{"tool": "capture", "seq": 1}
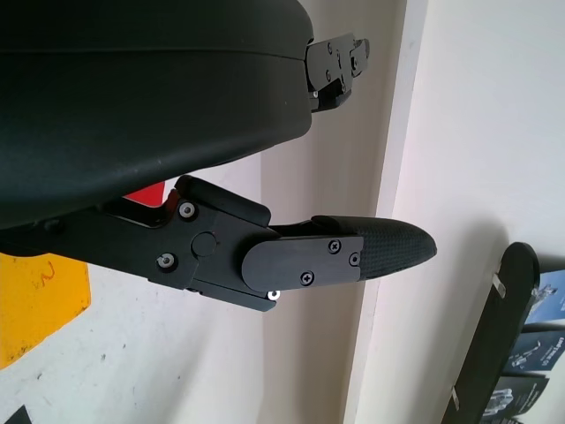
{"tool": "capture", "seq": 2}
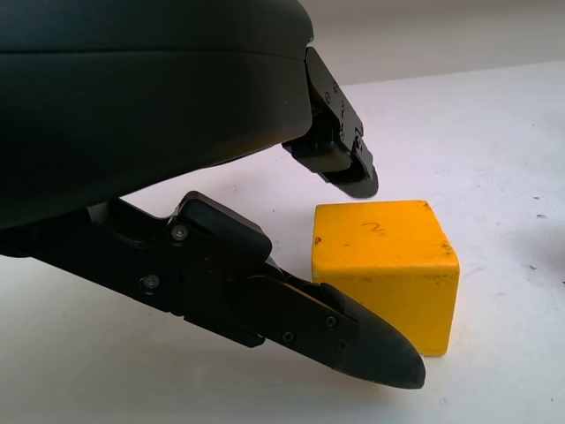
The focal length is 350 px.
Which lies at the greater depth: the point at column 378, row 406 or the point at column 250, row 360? I think the point at column 250, row 360.
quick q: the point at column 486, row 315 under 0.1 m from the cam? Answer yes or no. No
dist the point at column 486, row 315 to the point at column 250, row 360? ~0.120 m
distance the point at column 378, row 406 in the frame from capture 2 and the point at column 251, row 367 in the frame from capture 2 Roughly 0.060 m.
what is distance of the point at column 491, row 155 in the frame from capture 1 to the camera 0.465 m or so.
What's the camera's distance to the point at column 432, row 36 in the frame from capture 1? The point at column 432, row 36 in the frame from capture 1 sits about 0.426 m away.
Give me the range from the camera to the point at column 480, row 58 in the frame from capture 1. 0.431 m or so.
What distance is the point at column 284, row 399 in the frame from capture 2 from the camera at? Approximately 0.153 m.
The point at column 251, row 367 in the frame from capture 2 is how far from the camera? Around 0.167 m.
